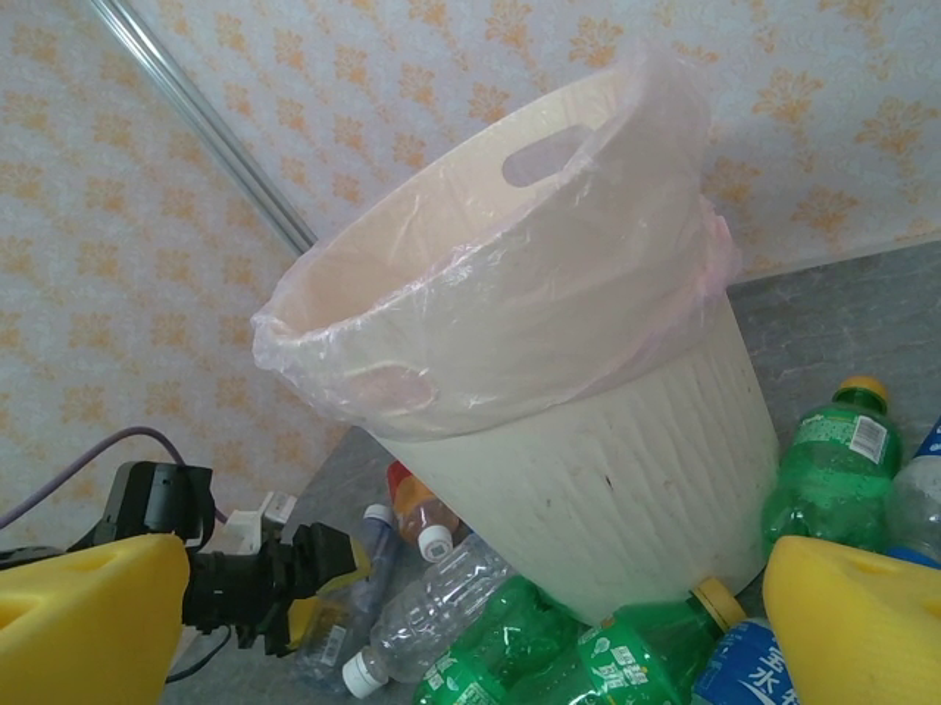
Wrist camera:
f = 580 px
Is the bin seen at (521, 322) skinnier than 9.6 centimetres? nope
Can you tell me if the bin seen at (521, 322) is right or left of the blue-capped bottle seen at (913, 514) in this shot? left
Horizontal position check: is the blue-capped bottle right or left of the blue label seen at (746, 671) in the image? right
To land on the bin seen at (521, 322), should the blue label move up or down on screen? up
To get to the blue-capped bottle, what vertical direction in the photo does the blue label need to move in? up
